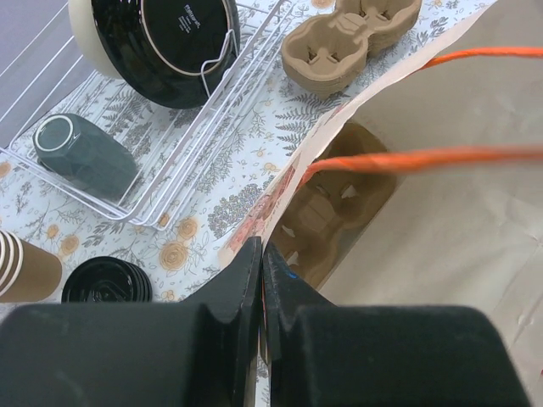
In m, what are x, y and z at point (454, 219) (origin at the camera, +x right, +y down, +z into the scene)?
(0.225, 0.015, 0.392)

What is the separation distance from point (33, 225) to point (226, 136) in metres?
0.320

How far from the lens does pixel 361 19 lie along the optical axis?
45.5cm

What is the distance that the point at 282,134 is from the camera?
0.487 meters

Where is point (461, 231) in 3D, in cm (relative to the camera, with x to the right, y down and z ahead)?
(23.0, 2.9, 38.6)

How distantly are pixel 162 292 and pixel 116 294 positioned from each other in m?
0.057

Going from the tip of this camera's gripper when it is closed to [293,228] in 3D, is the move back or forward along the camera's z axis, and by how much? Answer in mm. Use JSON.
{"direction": "forward", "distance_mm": 225}

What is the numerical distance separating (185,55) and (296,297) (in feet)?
1.407

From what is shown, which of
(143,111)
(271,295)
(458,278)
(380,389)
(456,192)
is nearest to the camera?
(380,389)

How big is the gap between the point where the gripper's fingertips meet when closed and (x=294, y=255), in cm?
24.2

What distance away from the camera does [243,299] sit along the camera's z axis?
80mm

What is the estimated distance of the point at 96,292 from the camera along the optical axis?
0.393 metres

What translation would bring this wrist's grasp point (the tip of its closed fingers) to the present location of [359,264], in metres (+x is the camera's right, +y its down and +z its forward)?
(0.108, 0.048, 0.226)

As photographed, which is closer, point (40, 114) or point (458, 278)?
point (458, 278)

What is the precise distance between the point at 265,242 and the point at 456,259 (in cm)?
32.9

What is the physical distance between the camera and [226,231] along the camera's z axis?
0.445m

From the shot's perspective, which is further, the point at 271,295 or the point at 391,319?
the point at 271,295

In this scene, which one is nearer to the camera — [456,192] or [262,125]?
[456,192]

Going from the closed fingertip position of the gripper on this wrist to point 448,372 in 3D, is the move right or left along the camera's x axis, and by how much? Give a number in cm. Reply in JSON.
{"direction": "right", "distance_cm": 1.8}

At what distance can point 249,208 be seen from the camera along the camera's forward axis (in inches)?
17.85

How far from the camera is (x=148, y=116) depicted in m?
0.533

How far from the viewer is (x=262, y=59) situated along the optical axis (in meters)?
0.542

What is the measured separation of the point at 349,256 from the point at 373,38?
0.985 feet

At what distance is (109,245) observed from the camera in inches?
18.25

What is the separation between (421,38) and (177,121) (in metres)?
0.402

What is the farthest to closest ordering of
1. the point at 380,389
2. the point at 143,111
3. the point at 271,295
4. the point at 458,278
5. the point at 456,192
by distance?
1. the point at 143,111
2. the point at 456,192
3. the point at 458,278
4. the point at 271,295
5. the point at 380,389

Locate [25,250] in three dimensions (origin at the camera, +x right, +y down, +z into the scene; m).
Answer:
(-0.281, 0.052, 0.387)
